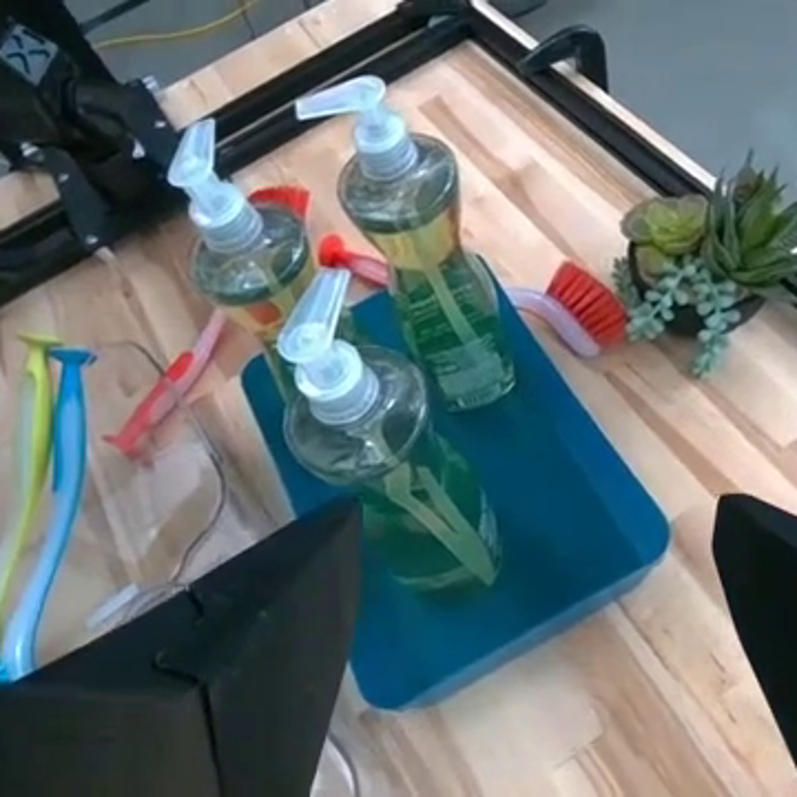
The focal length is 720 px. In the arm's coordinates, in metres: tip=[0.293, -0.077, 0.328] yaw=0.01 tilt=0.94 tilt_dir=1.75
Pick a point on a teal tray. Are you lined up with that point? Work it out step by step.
Teal tray: at (614, 543)
Spot straight below the gripper: (643, 749)
Offset right in the picture ≈ -0.004 m
Offset up in the picture ≈ 0.117 m
Picture right, in the arm's axes = (cos(yaw), sin(yaw)) = (cos(0.01), sin(0.01)) = (1.000, 0.010)
Picture up, in the arm's axes = (-sin(yaw), cos(yaw)) = (-0.010, 1.000)
Move = offset right * picture right + offset up * picture up = -0.004 * (1.000, 0.010) + 0.117 * (-0.010, 1.000) = (-0.005, 0.117) m
New position = tip + move = (0.293, -0.077) + (-0.005, 0.117) = (0.288, 0.040) m
Distance to move = sqrt((-0.005)^2 + 0.117^2) = 0.117 m
Lined up (within 0.02 m)? 0.117 >= 0.02, so no
